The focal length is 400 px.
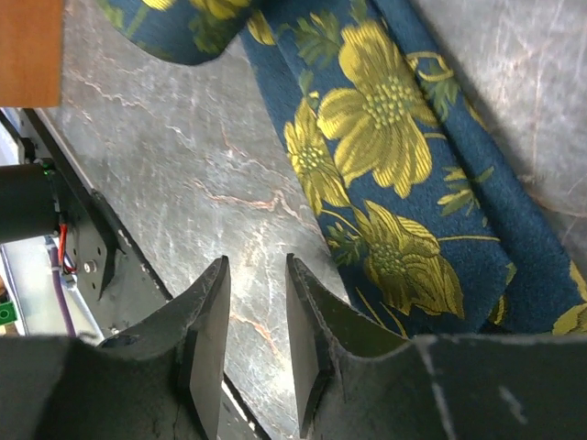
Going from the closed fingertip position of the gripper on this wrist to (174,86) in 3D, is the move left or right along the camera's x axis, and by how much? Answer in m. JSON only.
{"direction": "left", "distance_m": 0.047}

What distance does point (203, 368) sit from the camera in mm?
79

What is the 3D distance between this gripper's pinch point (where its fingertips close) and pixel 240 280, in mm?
46

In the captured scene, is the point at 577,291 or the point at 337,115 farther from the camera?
the point at 337,115

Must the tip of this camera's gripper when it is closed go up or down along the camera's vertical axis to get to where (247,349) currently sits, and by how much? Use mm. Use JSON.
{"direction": "down", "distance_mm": 48}

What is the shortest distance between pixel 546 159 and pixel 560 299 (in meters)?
0.033

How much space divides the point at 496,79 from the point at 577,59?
0.053 feet

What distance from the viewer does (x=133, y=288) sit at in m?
0.275

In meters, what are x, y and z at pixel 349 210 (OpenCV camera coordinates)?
(0.018, -0.003, 0.129)

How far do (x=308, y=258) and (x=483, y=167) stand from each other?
0.253 feet

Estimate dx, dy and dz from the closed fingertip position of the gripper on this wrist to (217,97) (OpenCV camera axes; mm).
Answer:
(-20, -73, 28)

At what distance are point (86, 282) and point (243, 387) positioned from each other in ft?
0.620

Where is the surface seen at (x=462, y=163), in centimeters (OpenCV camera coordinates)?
(4.2, -1.4, 10.3)

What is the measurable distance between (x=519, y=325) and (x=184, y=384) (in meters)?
0.083

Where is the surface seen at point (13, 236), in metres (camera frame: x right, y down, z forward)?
(-0.219, 0.013, 0.291)

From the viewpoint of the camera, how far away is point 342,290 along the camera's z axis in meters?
0.151

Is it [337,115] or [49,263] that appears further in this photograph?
[49,263]

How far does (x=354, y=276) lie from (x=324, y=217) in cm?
2.3

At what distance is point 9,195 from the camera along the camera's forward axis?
0.282 m

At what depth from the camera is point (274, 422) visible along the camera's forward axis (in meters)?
0.195

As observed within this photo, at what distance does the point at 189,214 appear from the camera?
0.693 feet

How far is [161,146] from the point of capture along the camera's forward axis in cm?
21.7

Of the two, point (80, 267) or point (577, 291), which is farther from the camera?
point (80, 267)

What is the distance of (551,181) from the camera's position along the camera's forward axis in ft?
0.332

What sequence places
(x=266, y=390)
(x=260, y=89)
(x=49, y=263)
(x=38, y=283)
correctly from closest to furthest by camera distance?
1. (x=260, y=89)
2. (x=266, y=390)
3. (x=49, y=263)
4. (x=38, y=283)

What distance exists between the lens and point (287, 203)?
16.1 centimetres

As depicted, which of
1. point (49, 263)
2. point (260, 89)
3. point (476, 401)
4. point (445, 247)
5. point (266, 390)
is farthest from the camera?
point (49, 263)
